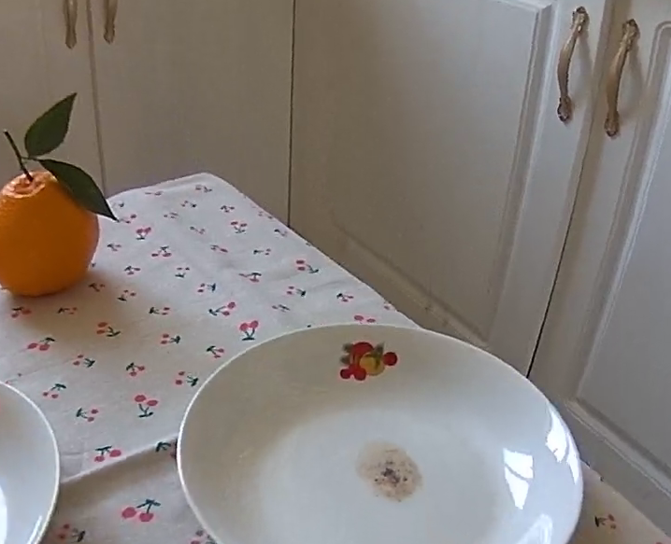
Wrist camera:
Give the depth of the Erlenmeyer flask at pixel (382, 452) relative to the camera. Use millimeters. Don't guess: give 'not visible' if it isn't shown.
not visible

Between pixel (600, 327) and pixel (238, 1), which is nearer the lens?
pixel (600, 327)

Which one's further back, the cherry-print tablecloth at pixel (189, 355) or pixel (287, 188)? Don't guess: give 'not visible' if it isn't shown.
pixel (287, 188)

